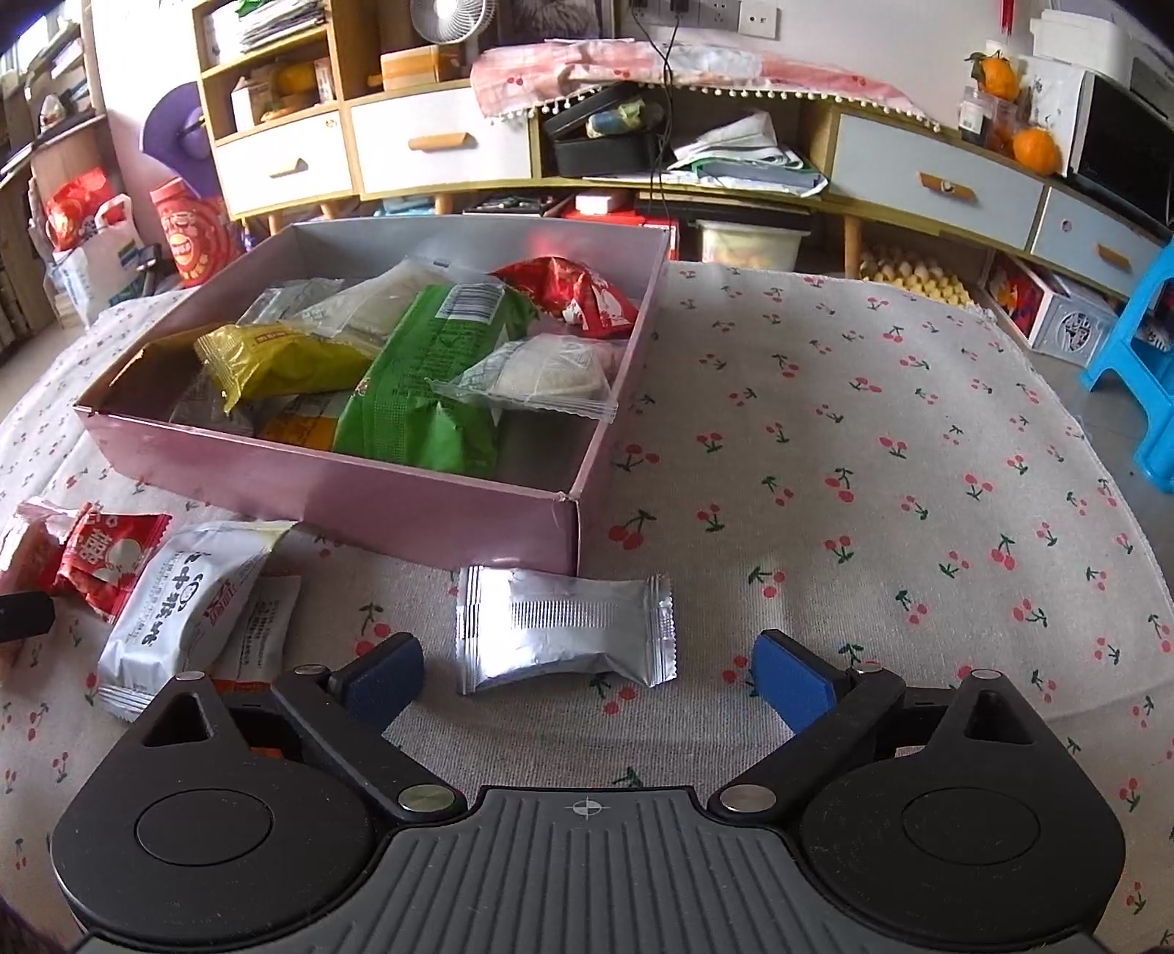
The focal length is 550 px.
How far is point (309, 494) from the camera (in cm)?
15.9
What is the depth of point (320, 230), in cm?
29.0
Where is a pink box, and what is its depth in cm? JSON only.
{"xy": [532, 518], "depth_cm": 14.0}
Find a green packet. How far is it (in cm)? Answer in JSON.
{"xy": [393, 419], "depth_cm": 16.4}
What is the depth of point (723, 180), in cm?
82.1
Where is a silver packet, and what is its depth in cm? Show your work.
Location: (523, 624)
Endpoints: (456, 631), (674, 621)
Span in the image = √((674 - 456)² + (631 - 621)²) = 218 px
Actual span ≈ 6.3 cm
Distance from the camera = focal length × actual span / span in the image = 550 × 6.3 / 218 = 15.9 cm
